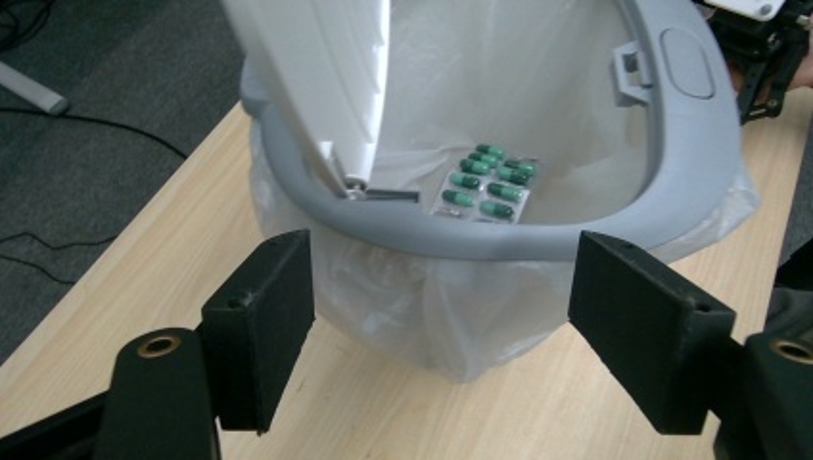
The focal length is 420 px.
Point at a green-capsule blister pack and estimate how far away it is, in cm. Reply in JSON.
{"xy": [484, 194], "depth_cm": 26.9}
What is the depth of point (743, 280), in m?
0.40
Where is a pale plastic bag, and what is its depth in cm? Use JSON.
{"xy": [501, 81], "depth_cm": 27.4}
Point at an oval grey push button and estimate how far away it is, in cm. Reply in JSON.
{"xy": [685, 54], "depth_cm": 18.7}
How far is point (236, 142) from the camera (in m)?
0.48
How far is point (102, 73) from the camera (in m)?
1.42
